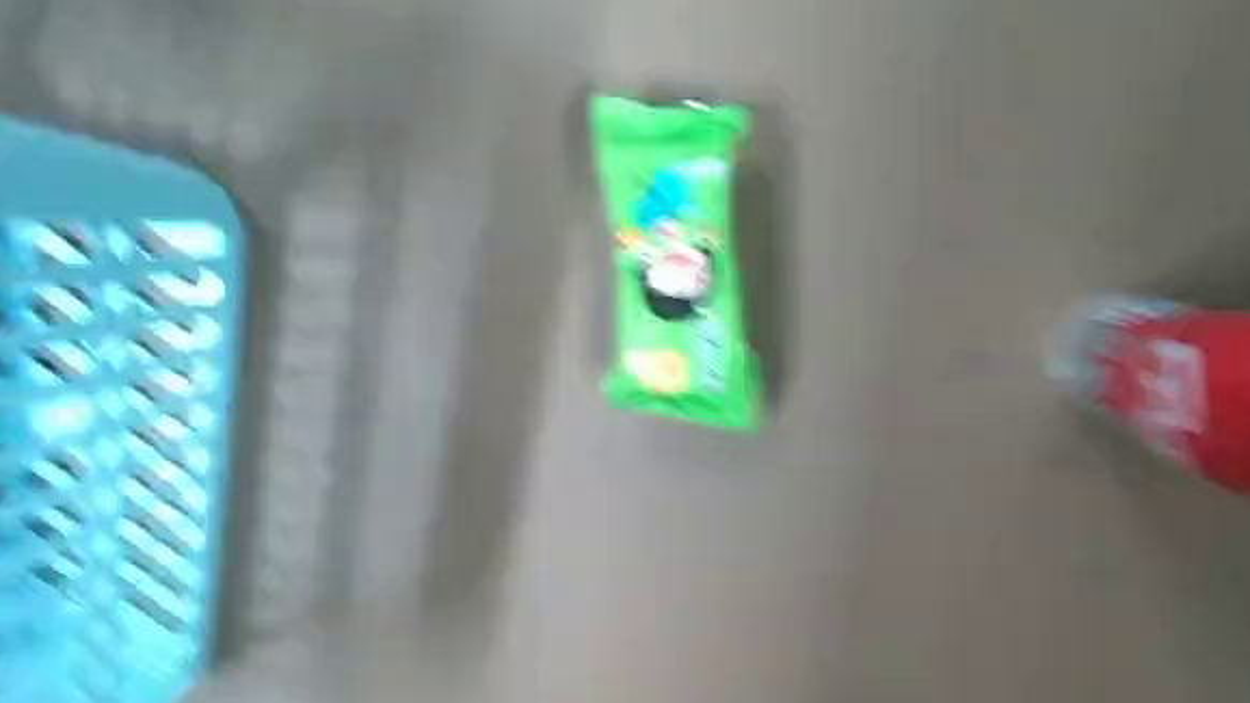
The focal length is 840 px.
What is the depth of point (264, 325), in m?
0.376
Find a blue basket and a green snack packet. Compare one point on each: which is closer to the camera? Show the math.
Blue basket: pixel (120, 245), depth ≈ 29.1 cm
Green snack packet: pixel (682, 353), depth ≈ 32.6 cm
Depths: 29.1 < 32.6
Closer: blue basket
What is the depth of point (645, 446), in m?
0.371
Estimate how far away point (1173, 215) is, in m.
0.326
